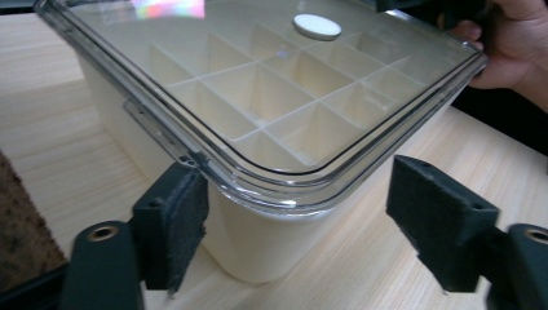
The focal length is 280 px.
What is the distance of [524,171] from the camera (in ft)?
0.87

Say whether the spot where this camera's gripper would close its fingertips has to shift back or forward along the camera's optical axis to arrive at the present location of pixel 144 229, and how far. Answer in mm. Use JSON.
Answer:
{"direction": "back", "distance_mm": 45}

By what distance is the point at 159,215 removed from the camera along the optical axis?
0.226 feet

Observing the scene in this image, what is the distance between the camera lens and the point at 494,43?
0.841 ft

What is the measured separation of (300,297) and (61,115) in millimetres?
211

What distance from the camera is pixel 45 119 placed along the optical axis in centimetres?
20.2

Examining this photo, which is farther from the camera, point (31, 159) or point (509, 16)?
point (509, 16)

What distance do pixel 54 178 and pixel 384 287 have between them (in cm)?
20.7

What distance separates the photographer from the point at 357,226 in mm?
187

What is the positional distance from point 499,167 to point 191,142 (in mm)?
292

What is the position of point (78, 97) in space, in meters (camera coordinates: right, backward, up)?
(-0.159, -0.226, 0.047)

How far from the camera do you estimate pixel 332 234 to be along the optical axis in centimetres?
17.9

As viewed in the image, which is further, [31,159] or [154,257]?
[31,159]

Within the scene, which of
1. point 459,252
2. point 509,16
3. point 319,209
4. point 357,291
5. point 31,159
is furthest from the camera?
point 509,16

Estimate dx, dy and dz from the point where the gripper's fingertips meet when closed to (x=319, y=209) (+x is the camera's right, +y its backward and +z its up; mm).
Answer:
(7, 9, -13)

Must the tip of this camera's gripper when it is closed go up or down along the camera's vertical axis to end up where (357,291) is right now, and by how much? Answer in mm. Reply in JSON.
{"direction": "down", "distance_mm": 69}

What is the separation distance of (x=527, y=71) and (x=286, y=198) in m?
0.29

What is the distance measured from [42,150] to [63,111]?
1.65 inches

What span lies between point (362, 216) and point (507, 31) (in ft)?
0.70

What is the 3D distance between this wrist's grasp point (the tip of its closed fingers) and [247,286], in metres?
0.07

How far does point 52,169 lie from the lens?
0.572 ft

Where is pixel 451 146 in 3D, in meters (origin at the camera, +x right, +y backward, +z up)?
(0.174, -0.273, 0.008)

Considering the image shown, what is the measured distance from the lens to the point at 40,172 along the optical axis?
172 millimetres

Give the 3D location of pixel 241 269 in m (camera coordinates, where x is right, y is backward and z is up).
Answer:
(-0.017, -0.140, -0.057)

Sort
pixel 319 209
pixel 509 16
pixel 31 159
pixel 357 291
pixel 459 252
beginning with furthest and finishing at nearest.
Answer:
pixel 509 16, pixel 31 159, pixel 357 291, pixel 319 209, pixel 459 252

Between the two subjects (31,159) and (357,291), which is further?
(31,159)

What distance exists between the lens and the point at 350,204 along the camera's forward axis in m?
0.20
